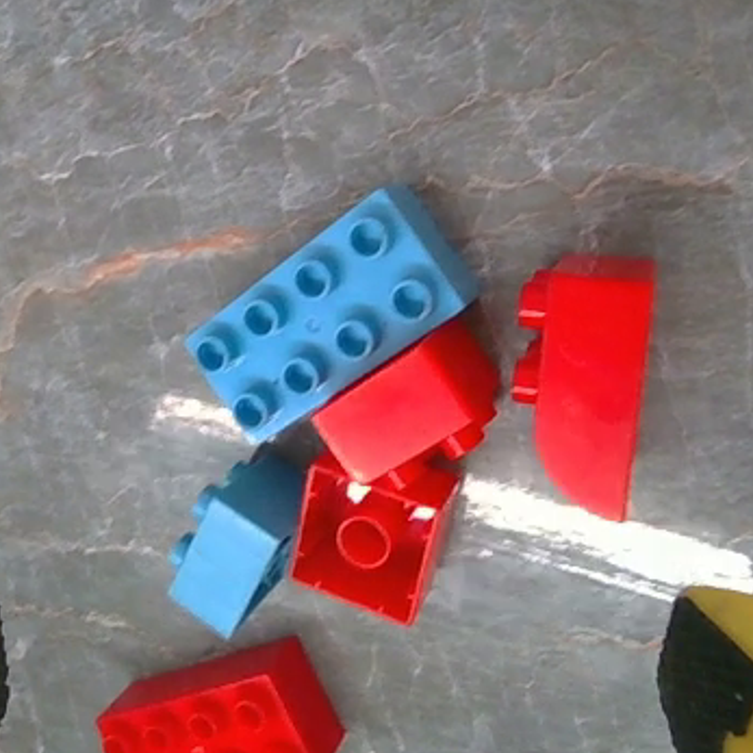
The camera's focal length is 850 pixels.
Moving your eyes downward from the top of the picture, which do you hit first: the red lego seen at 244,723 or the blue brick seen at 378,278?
the blue brick
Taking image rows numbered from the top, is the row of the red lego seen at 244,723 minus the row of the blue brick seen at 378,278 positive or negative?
positive
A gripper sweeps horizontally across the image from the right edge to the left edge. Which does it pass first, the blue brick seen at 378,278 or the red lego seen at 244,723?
the blue brick
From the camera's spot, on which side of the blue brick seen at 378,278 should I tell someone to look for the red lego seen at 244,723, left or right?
left
